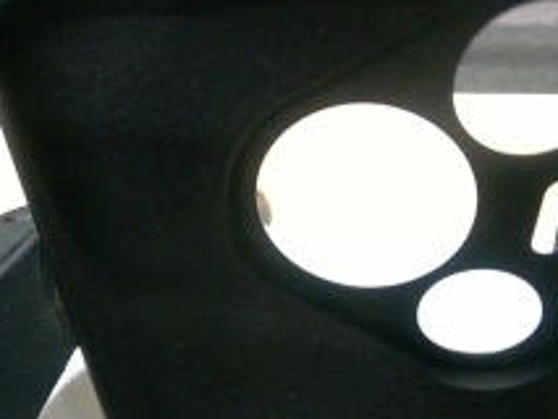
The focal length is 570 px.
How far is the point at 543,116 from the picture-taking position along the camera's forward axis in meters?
0.277

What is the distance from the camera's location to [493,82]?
1.233 metres

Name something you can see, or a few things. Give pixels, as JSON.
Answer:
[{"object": "black phone case", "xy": [244, 357]}]

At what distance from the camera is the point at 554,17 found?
134.9 cm

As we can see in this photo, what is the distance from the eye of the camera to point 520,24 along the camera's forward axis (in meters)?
1.343
